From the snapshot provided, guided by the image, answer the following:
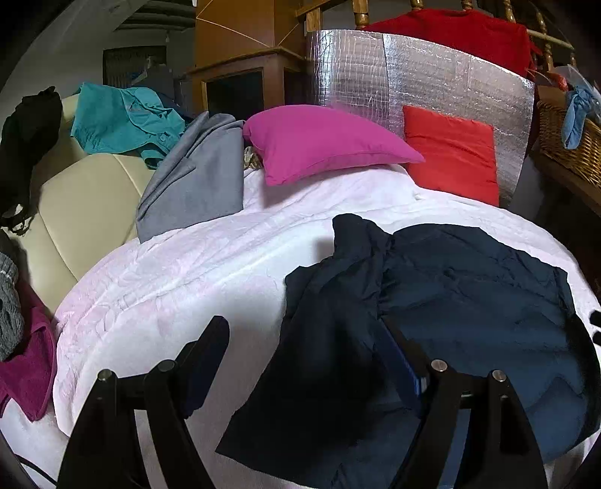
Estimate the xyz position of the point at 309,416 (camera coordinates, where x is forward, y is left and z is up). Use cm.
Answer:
(11.9, -0.6, -9.8)

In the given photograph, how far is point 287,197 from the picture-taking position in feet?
1.716

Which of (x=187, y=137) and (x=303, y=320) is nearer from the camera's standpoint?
(x=303, y=320)

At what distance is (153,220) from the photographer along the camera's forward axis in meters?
0.431

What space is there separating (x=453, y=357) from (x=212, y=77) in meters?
1.069

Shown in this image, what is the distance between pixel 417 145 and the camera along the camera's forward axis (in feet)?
2.230

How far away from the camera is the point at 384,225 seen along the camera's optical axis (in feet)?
1.414

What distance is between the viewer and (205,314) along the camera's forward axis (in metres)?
0.265

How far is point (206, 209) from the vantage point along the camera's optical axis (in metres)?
0.476

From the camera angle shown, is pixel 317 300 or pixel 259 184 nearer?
pixel 317 300

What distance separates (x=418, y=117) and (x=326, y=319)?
2.925ft

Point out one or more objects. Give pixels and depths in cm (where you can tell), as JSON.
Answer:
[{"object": "red cushion", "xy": [451, 151], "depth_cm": 63.0}, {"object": "navy jacket", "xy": [469, 301], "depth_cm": 17.5}, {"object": "teal garment", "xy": [124, 121], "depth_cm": 44.4}, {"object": "silver foil panel", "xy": [425, 79], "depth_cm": 60.5}, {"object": "grey garment", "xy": [195, 180], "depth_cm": 47.9}, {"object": "cream sofa", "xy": [87, 211]}]

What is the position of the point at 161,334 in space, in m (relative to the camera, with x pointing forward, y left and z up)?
(0.240, 0.172, -0.094)

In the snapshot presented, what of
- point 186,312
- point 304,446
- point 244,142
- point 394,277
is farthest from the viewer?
point 244,142

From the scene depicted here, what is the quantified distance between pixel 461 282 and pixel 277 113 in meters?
0.510

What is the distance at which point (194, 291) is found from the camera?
295mm

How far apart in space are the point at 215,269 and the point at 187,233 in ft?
0.535

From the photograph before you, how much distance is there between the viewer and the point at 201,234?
425 millimetres
